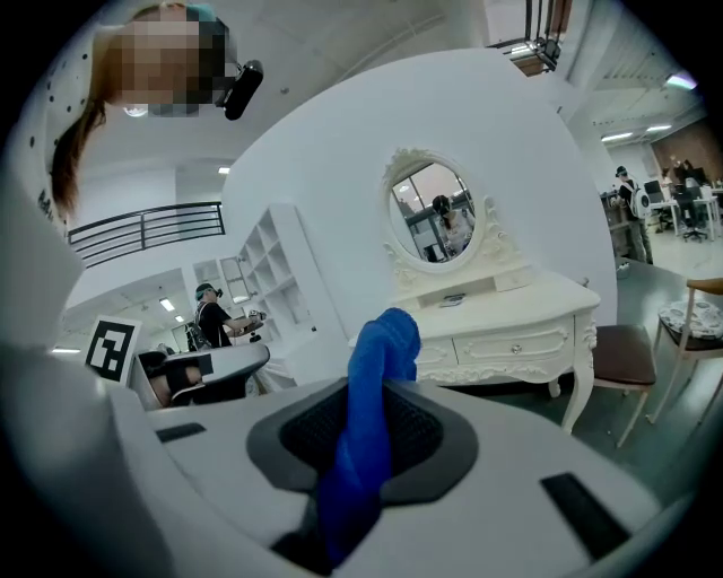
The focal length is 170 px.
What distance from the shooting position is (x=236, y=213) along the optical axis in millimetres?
2151

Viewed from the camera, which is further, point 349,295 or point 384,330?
point 349,295

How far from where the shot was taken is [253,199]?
69.22 inches

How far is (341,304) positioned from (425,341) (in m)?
0.894

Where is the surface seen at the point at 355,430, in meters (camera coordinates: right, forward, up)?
(-0.005, 0.083, -0.080)

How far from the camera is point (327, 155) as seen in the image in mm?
1040

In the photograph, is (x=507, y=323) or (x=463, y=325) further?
(x=463, y=325)

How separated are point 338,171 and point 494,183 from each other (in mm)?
957

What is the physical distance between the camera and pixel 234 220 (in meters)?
2.263

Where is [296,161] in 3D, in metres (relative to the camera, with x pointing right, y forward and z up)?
(-0.593, 1.219, 1.149)

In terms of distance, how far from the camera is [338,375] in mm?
1316

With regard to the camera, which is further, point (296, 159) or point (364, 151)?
point (296, 159)

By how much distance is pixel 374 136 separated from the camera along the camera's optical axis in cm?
81.8

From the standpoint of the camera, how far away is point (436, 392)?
0.078m

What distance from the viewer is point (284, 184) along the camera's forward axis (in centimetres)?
138.1

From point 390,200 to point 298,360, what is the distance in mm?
1188

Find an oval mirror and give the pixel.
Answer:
(436, 213)

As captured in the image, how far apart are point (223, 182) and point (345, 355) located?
4.660 m
